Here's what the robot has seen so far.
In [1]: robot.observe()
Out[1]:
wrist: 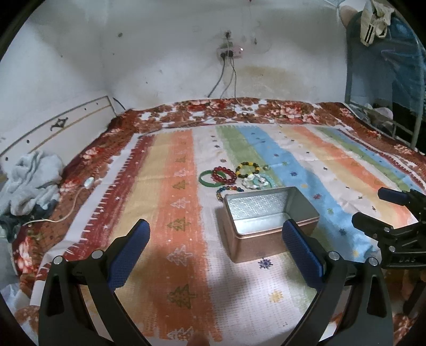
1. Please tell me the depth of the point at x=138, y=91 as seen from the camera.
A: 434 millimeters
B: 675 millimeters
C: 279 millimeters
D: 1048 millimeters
D
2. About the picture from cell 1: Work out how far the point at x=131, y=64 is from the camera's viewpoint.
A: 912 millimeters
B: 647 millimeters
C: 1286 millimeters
A
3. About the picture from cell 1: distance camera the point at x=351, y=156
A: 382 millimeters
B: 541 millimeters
B
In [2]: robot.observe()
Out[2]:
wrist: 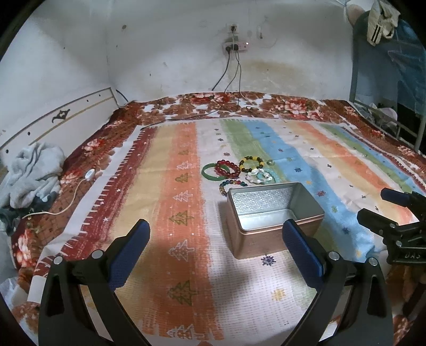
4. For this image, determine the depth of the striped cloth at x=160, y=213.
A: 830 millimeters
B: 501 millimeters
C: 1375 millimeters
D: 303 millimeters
D
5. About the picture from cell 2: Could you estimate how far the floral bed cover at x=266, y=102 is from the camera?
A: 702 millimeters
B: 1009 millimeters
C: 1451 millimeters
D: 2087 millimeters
B
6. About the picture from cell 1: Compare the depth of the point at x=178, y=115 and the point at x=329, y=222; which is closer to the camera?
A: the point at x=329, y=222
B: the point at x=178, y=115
A
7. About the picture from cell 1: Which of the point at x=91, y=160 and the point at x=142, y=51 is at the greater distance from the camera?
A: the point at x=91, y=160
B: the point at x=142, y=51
B
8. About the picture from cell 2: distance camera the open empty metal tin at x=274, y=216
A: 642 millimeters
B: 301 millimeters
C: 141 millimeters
B
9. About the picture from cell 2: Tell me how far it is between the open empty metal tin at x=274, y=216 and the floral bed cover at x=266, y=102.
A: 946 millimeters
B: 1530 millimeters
A
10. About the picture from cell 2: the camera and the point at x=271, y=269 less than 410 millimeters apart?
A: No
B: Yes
B
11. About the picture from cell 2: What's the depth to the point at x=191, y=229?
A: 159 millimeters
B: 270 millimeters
B
